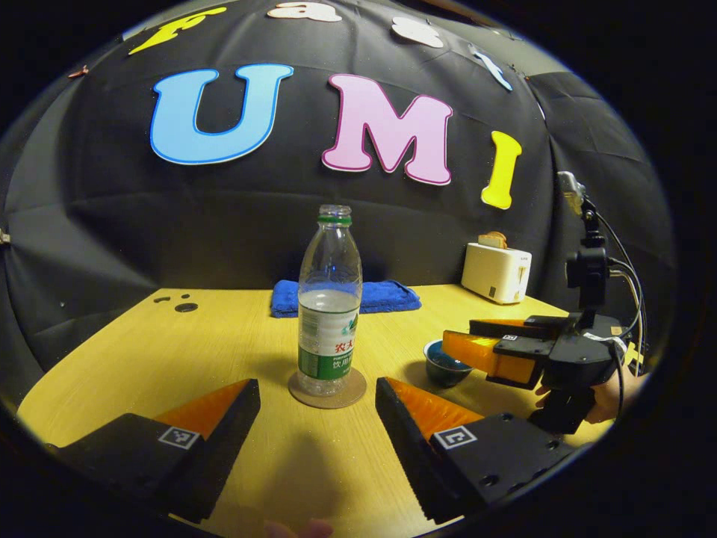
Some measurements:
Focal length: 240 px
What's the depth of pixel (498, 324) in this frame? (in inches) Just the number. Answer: 9.4
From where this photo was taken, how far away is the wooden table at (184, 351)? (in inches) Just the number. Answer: 10.7
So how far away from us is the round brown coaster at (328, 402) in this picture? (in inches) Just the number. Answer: 9.1
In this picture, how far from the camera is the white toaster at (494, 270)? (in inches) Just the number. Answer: 24.4
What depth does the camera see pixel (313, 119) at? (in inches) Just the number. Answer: 16.4
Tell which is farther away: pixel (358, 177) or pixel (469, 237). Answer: pixel (469, 237)
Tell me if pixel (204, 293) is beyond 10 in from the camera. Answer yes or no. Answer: Yes.
